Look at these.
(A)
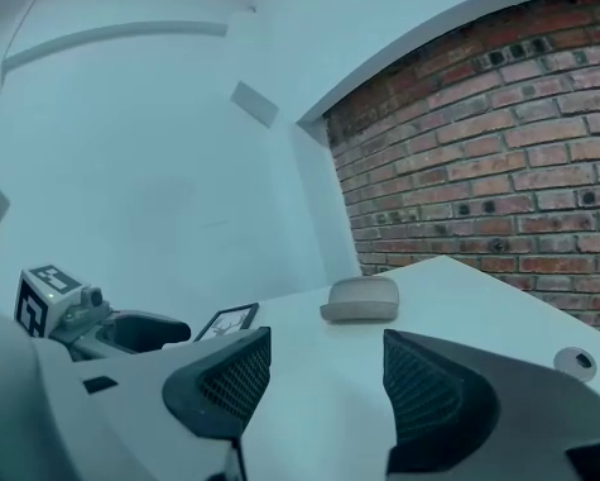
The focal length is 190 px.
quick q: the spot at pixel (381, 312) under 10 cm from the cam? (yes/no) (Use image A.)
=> No
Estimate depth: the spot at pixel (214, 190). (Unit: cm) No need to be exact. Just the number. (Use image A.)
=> 74
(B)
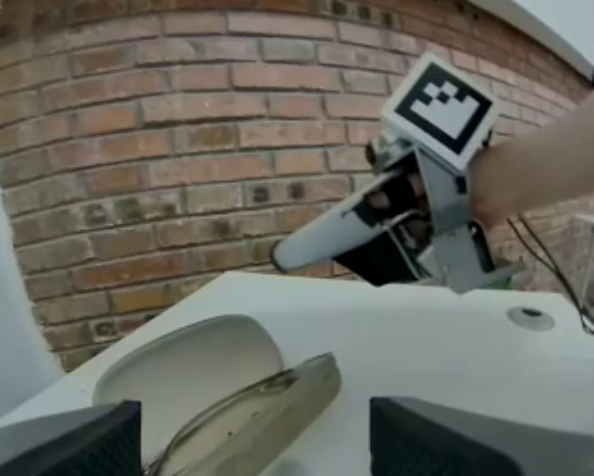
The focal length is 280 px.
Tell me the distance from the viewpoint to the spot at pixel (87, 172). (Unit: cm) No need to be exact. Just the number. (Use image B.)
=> 43
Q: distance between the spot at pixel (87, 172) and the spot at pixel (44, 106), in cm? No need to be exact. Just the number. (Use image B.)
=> 16
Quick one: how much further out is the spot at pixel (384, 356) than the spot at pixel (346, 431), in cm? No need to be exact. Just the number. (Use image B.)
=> 9
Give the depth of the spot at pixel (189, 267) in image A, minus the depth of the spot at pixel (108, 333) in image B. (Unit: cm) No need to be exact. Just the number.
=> 20
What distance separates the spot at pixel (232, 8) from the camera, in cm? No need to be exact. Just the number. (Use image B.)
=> 48
